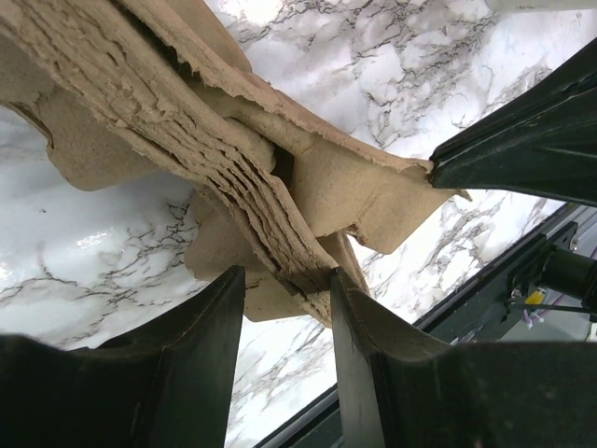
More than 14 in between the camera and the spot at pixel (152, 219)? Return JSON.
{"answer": false}

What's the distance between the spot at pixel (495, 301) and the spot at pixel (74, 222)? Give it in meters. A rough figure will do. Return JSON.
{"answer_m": 0.51}

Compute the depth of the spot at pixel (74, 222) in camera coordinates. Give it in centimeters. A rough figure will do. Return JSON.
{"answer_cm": 18}

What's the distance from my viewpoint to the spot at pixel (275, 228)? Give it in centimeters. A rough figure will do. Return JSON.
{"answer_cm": 13}

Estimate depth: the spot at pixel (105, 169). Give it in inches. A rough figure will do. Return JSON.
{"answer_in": 5}

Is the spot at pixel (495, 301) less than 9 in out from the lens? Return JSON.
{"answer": false}

